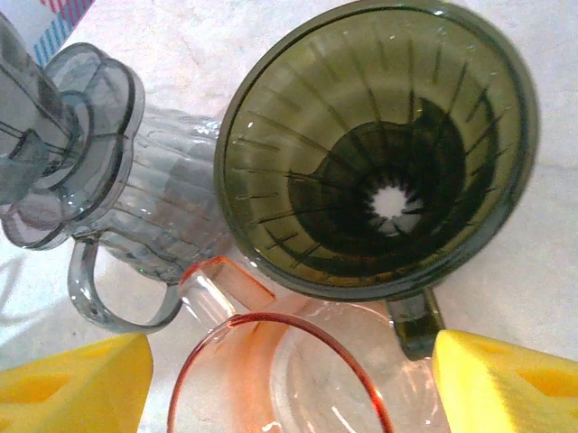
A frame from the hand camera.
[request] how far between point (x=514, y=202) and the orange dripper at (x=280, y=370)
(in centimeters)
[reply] about 14.8 centimeters
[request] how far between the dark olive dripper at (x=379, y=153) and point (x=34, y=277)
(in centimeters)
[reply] about 30.9 centimeters
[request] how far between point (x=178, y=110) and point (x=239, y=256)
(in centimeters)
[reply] about 13.4 centimeters
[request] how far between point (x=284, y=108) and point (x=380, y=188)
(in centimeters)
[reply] about 7.1 centimeters
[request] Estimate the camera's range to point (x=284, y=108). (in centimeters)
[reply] about 14.9 centimeters
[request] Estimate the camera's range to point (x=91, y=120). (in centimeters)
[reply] about 14.5 centimeters
